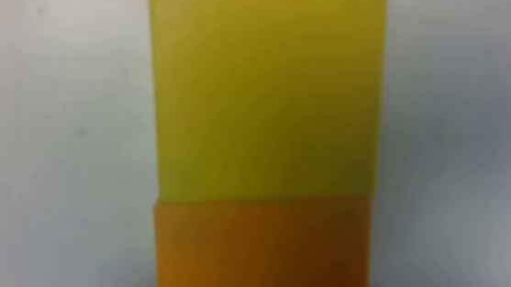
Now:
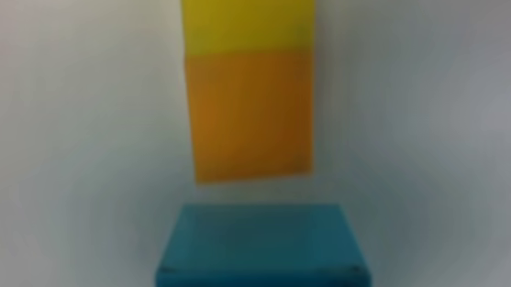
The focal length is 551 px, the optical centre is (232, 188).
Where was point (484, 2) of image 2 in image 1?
out of view
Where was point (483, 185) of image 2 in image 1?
out of view
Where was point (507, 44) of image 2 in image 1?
out of view
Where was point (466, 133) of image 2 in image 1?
out of view
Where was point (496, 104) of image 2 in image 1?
out of view
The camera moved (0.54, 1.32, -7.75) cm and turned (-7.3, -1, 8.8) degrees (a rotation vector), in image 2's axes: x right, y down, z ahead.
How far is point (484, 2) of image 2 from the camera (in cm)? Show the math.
In image 1: out of view, so can't triangulate
Depth ≈ 18.9 cm
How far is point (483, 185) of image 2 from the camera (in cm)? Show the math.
In image 1: out of view, so can't triangulate
Depth ≈ 21.1 cm
